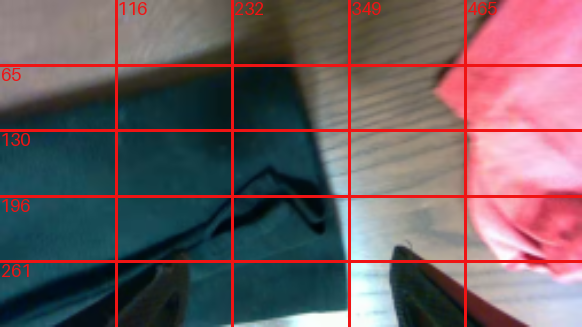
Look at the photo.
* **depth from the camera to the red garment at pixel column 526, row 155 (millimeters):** 145
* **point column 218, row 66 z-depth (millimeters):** 132
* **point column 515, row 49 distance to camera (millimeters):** 124
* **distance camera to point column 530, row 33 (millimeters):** 122
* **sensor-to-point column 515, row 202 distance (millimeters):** 155
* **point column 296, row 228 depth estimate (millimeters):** 166
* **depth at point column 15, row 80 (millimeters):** 132
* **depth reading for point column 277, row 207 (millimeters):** 159
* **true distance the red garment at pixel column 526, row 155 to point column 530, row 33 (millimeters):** 59
